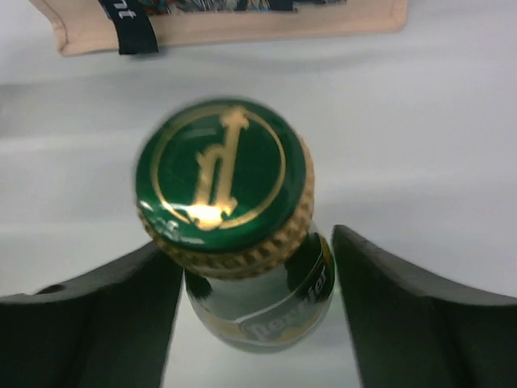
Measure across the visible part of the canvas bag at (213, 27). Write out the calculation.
True span ≈ 33.8 cm
Endpoints: (53, 27), (401, 27)
Span in the image = 401 − 53 = 348 px
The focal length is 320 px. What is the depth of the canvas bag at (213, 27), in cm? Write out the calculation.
Depth = focal length × true span / span in the image = 320 × 33.8 / 348 = 31.1 cm
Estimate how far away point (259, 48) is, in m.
0.30
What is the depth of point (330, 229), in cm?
23.1
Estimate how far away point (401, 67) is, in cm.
28.3
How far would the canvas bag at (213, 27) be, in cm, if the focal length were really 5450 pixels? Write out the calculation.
Depth = focal length × true span / span in the image = 5450 × 33.8 / 348 = 529.3 cm
